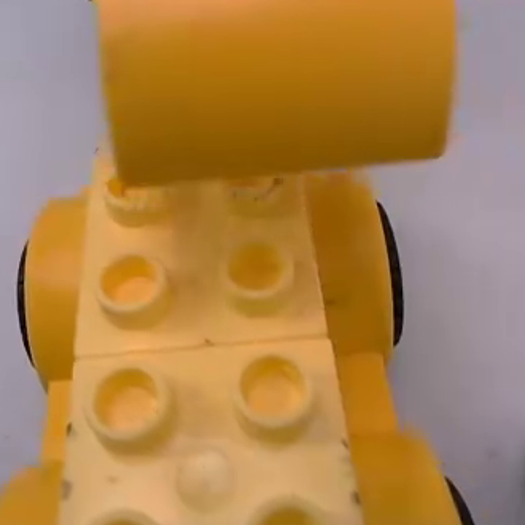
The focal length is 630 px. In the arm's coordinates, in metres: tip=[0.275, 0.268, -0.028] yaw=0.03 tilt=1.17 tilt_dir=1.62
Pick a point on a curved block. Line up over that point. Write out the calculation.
Curved block: at (274, 19)
Where the gripper would land: (232, 446)
Offset right in the image ~ 0.008 m
Offset up in the image ~ 0.011 m
Image right, in the arm's axes = (cos(yaw), sin(yaw)) = (cos(0.03), sin(0.03)) = (1.000, 0.030)
Image up, in the arm's axes = (-sin(yaw), cos(yaw)) = (-0.030, 1.000)
Move = offset right * image right + offset up * image up = 0.008 * (1.000, 0.030) + 0.011 * (-0.030, 1.000) = (0.008, 0.011) m
Goal = tip + move = (0.275, 0.268) + (0.008, 0.011) = (0.283, 0.279) m
Distance to move = sqrt(0.008**2 + 0.011**2) = 0.014 m
Lined up before the move (within 0.02 m)? 0.014 < 0.02, so yes
